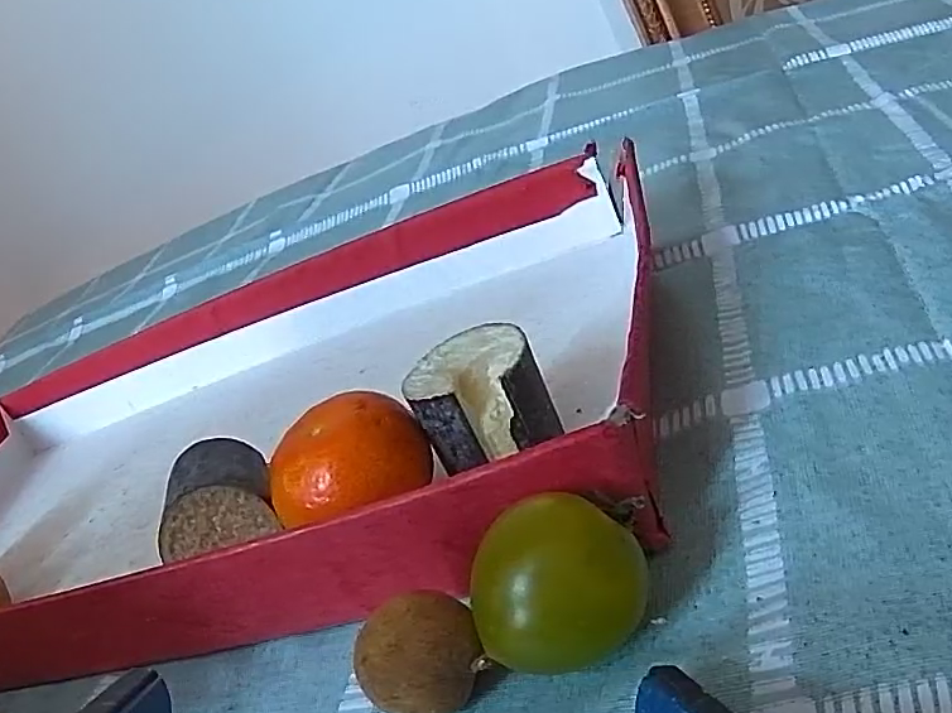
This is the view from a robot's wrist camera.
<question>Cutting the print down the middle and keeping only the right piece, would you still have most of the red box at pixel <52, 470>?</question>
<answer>no</answer>
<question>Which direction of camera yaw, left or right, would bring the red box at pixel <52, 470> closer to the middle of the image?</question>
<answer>left</answer>
